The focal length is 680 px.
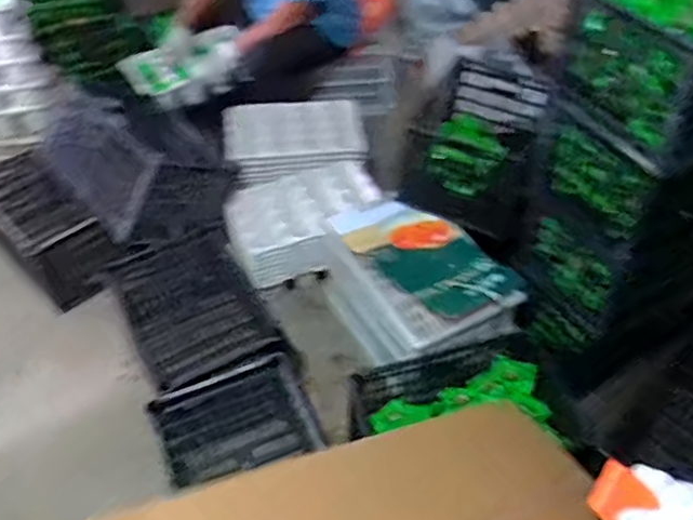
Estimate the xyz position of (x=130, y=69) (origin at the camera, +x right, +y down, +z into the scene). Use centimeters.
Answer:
(-71.1, -62.7, 225.6)

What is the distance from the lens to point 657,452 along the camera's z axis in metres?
1.755

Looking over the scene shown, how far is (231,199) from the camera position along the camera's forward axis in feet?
6.319

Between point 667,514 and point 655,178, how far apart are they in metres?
0.768

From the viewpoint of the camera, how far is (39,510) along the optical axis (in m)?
1.471

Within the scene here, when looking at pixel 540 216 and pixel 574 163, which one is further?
pixel 540 216

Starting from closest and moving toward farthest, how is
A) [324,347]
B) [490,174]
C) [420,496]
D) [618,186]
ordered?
[420,496], [618,186], [490,174], [324,347]

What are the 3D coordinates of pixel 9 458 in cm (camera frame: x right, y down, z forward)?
(-75.7, 44.8, 154.6)

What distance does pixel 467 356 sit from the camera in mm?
1543

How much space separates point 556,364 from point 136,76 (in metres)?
1.604

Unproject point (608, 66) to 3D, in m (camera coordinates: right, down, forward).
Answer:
(0.465, -0.343, 1.193)

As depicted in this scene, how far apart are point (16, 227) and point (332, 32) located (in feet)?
3.703

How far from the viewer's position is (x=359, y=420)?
59.81 inches

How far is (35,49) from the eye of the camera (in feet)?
6.523

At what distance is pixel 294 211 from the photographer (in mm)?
1938

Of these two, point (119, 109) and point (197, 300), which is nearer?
point (197, 300)

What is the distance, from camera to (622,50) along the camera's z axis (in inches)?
45.37

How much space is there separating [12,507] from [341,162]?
1240 millimetres

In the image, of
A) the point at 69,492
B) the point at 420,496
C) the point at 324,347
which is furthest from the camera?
the point at 324,347

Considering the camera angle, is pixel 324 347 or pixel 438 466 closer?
pixel 438 466

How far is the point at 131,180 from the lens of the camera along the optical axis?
179.1 cm

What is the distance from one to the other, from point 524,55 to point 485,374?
1361 millimetres

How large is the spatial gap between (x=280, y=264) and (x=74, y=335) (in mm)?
574
